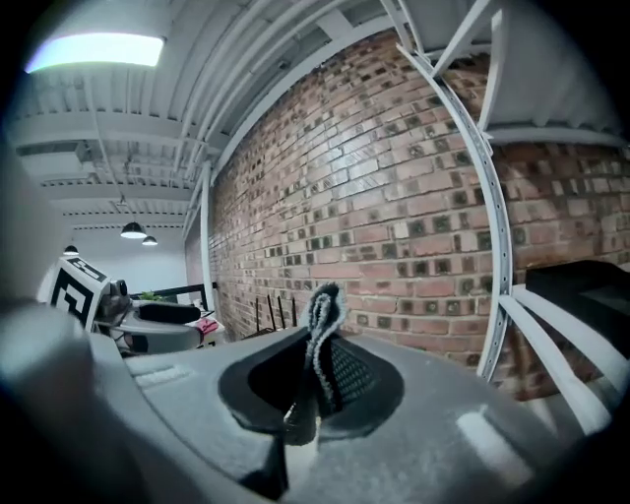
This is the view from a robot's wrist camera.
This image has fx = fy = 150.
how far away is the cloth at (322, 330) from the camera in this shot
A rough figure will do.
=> Roughly 10 centimetres
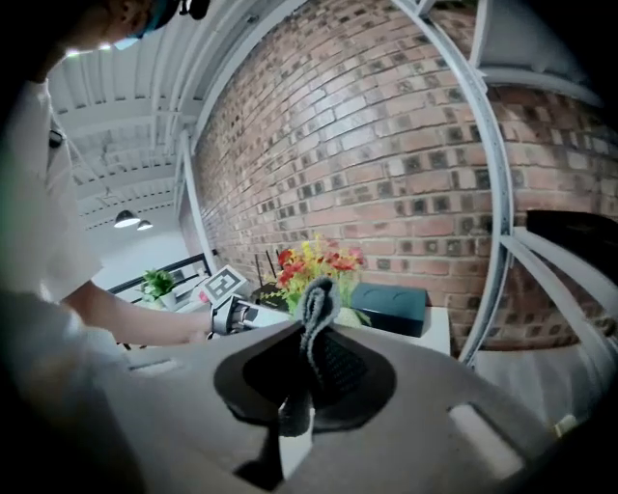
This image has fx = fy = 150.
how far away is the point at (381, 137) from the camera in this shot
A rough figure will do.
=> Roughly 35 centimetres
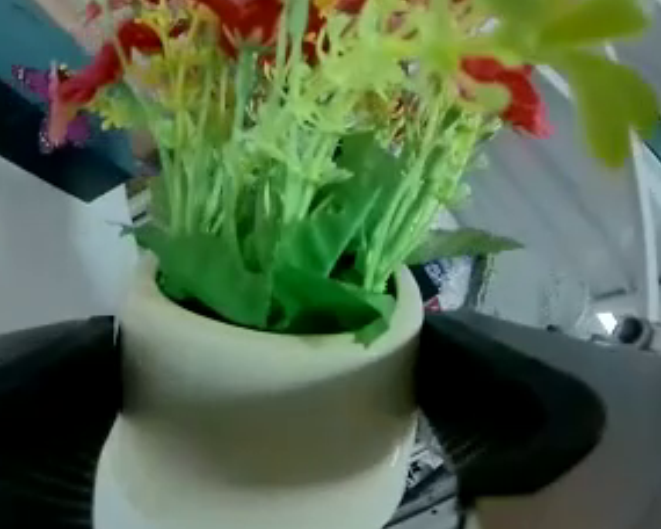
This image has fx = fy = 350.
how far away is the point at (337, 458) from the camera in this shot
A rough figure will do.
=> Roughly 9 centimetres
